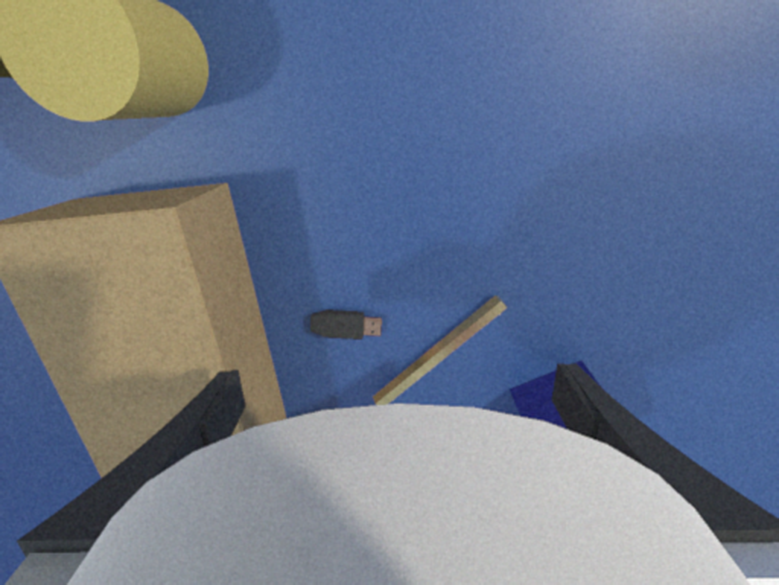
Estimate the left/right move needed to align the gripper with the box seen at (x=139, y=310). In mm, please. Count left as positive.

76

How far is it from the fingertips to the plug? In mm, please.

56

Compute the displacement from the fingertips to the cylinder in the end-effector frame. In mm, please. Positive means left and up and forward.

[69, 79, 17]

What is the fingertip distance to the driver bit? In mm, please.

58

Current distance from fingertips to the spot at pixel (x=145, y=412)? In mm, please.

88

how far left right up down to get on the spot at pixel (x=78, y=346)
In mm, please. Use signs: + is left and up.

[98, 1]

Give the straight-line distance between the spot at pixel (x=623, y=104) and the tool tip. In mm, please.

116

